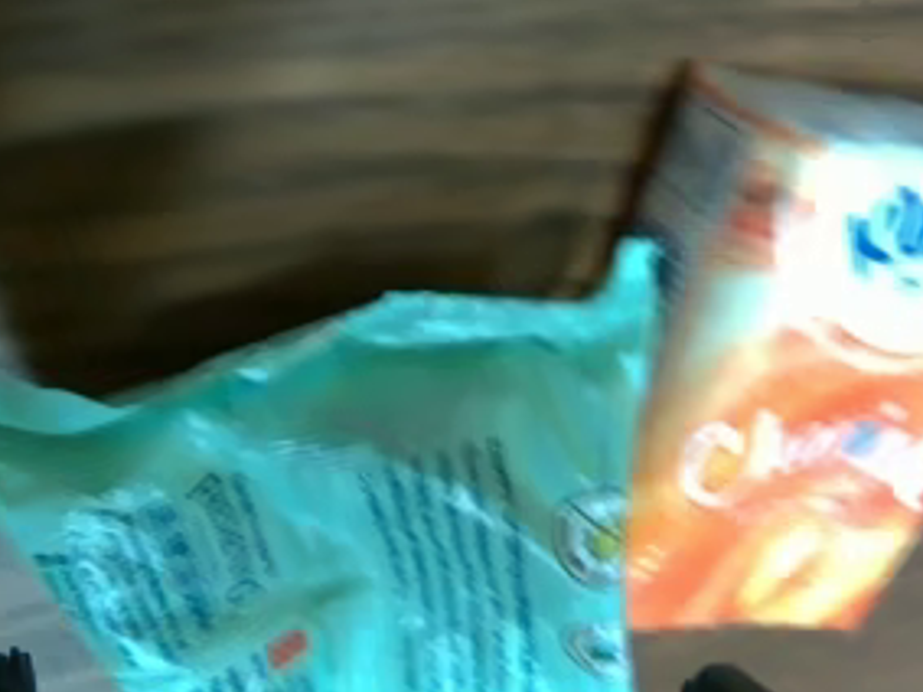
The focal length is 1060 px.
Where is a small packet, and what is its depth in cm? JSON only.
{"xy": [875, 230], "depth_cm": 12.2}
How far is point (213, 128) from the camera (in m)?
0.122
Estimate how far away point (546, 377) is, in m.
0.116
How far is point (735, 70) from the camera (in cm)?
13.7
